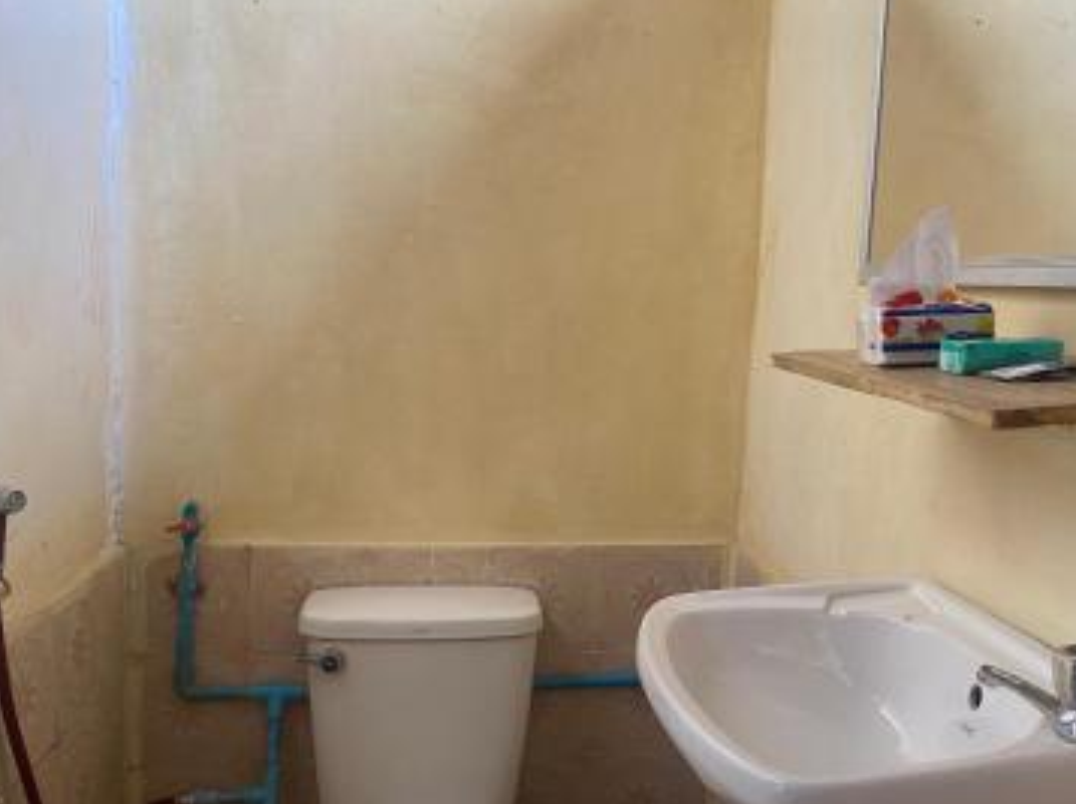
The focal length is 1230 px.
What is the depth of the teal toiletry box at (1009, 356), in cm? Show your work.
Edge pixels: (938, 358), (1064, 353)
True span ≈ 11.0 cm
Span in pixels = sqrt((1064 - 938)^2 + (358 - 353)^2) = 126 px
Depth = focal length * true span / span in pixels = 1230 * 11.0 / 126 = 107.4 cm
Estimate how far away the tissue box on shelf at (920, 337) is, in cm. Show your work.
Edge pixels: (862, 339), (994, 329)
True span ≈ 12.6 cm
Span in pixels = sqrt((994 - 862)^2 + (339 - 329)^2) = 132 px
Depth = focal length * true span / span in pixels = 1230 * 12.6 / 132 = 117.4 cm
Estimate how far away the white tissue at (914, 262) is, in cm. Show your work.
Edge pixels: (931, 210), (930, 302)
True span ≈ 9.5 cm
Span in pixels = sqrt((931 - 930)^2 + (302 - 210)^2) = 92 px
Depth = focal length * true span / span in pixels = 1230 * 9.5 / 92 = 127.0 cm
